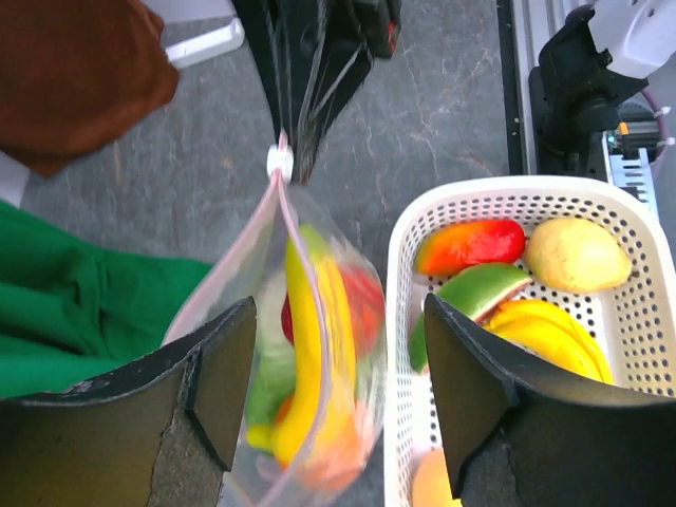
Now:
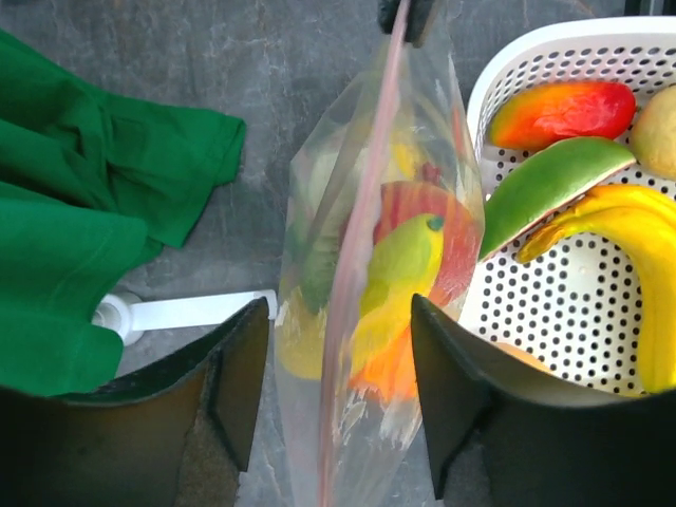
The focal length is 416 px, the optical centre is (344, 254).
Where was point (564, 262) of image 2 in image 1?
hidden
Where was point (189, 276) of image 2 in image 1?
hidden
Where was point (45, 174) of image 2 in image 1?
[47, 328]
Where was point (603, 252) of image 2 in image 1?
hidden
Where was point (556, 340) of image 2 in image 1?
hidden
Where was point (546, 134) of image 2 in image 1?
[457, 263]
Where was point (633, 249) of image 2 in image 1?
[541, 353]
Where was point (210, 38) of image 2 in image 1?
[191, 202]
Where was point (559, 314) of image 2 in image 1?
hidden
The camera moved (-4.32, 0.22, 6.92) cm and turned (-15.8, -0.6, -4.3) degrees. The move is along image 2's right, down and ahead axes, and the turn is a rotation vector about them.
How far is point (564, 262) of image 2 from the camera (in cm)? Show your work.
In image 1: hidden, so can't triangulate
Estimated depth ≈ 37.5 cm
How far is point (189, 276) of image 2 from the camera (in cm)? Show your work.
In image 1: hidden, so can't triangulate
Estimated depth ≈ 44.5 cm
